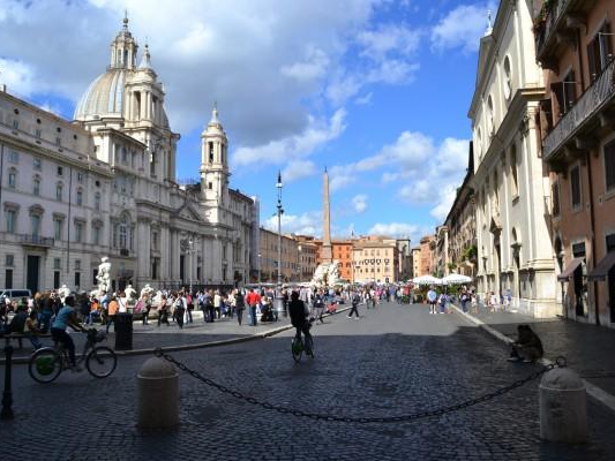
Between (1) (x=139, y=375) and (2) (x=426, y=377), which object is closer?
(1) (x=139, y=375)

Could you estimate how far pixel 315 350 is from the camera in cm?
1529

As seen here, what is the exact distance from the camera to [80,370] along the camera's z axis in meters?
10.8

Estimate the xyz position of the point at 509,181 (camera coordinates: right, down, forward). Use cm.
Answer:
(1053, -256, 3063)

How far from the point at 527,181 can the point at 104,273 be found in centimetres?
2673

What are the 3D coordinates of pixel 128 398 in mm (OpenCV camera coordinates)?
(-2715, 2548, 8885)

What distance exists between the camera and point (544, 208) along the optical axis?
25254 millimetres

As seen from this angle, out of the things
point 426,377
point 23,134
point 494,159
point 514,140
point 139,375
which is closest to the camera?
point 139,375

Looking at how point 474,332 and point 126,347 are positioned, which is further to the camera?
point 474,332

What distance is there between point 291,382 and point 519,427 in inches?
172

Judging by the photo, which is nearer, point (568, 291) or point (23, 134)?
point (568, 291)

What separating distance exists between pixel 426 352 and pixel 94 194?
188 ft

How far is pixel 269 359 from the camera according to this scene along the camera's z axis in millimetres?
13777

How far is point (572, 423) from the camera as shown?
5845 millimetres

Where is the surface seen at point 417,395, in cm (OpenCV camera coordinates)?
(163, 246, 870)

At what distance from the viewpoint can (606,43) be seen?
1707 cm

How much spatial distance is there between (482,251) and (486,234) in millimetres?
2659

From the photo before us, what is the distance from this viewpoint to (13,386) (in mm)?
10053

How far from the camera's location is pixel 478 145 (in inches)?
1759

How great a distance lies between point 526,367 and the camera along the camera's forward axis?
38.3 feet

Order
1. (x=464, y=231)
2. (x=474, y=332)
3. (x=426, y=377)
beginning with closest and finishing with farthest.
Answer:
(x=426, y=377) → (x=474, y=332) → (x=464, y=231)

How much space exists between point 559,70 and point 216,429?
20621 millimetres

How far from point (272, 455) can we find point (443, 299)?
31850mm
